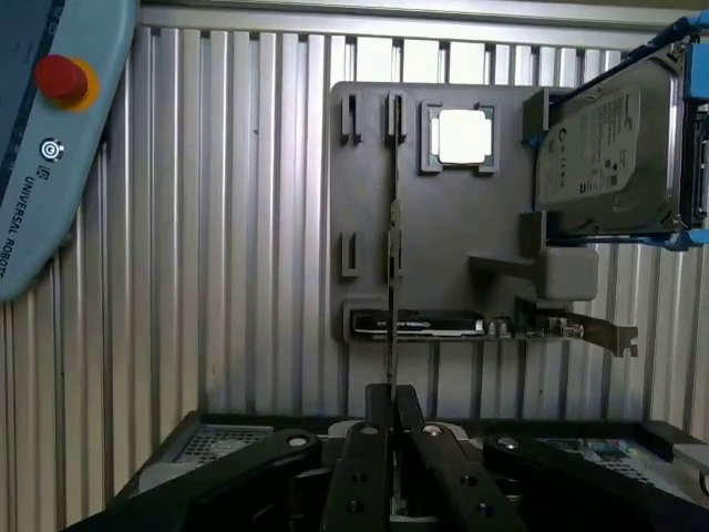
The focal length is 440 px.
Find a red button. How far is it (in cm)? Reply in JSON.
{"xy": [60, 78], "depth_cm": 29.1}
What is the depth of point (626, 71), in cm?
25.3
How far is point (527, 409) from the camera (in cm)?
39.1
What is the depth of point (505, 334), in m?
0.30
